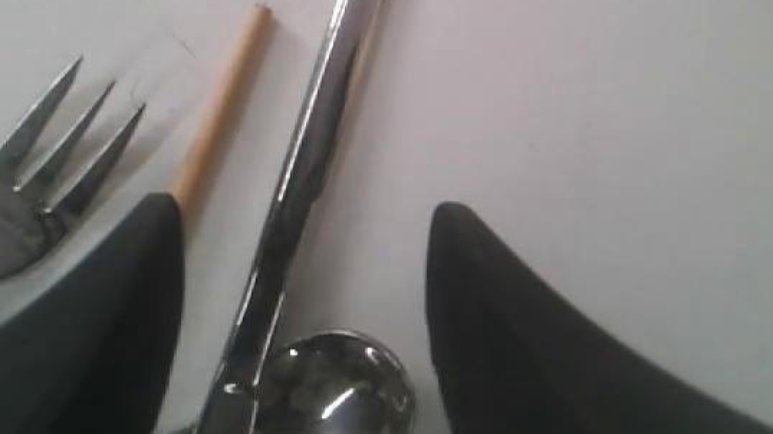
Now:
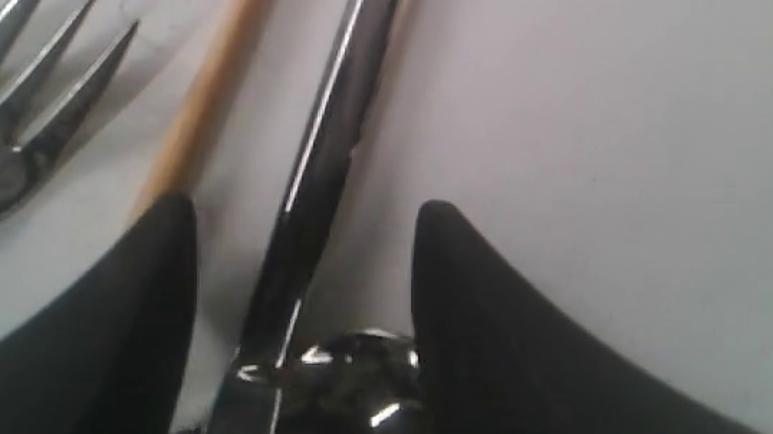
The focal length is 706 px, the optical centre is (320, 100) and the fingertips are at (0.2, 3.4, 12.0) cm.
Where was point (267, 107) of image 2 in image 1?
[249, 170]
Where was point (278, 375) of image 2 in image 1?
[255, 391]
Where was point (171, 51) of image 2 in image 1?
[171, 128]
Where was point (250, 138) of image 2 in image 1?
[235, 196]
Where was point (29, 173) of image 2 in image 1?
[58, 228]
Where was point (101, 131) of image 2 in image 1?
[116, 193]
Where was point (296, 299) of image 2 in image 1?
[270, 326]
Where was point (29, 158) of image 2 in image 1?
[58, 216]
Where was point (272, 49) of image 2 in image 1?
[252, 124]
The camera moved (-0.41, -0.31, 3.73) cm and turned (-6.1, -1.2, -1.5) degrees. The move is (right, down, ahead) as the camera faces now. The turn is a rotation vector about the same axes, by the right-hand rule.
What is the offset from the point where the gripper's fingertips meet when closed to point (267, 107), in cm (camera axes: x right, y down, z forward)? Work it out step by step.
Same point in image 1: (249, 170)
Lens distortion: small
Without the rotation = (249, 170) rotated by (6.1, 1.2, 1.5) degrees = (263, 93)
Disparity in y = 93 - 107 = -14 px
Pixels from centre = 93 - 100 = -7 px
Depth = (focal length * move down - pixels from centre * move ahead) / disparity = (706 * (-0.31) - (-7) * 3.73) / (-14) = (-218.86 - (-26.11)) / (-14) = -192.75 / (-14) = 13.8 cm
Right of the camera = (x - centre x) * depth / focal length = (267 - 320) * 13.8 / 706 = -1.0 cm
Down from the camera = (y - centre y) * depth / focal length = (107 - 100) * 13.8 / 706 = 0.1 cm
From the fingertips = (right, down, depth) - fingertips = (-1.0, 0.1, 13.8) - (0.2, 3.4, 12.0) = (-1.2, -3.3, 1.8) cm
Would the fingertips close on that exact spot? no
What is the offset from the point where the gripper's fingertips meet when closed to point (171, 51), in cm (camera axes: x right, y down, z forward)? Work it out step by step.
Same point in image 1: (171, 128)
Lens distortion: small
Without the rotation = (171, 128) rotated by (6.1, 1.2, 1.5) degrees = (186, 49)
Disparity in x = 186 - 171 = 15 px
Pixels from centre = 186 - 320 = -134 px
Depth = (focal length * move right - pixels from centre * move ahead) / disparity = (706 * (-0.41) - (-134) * 3.73) / 15 = (-289.46 - (-499.82)) / 15 = 210.36 / 15 = 14.0 cm
Right of the camera = (x - centre x) * depth / focal length = (171 - 320) * 14.0 / 706 = -3.0 cm
Down from the camera = (y - centre y) * depth / focal length = (51 - 100) * 14.0 / 706 = -1.0 cm
From the fingertips = (right, down, depth) - fingertips = (-3.0, -1.0, 14.0) - (0.2, 3.4, 12.0) = (-3.2, -4.4, 2.0) cm
Would the fingertips close on that exact spot? no
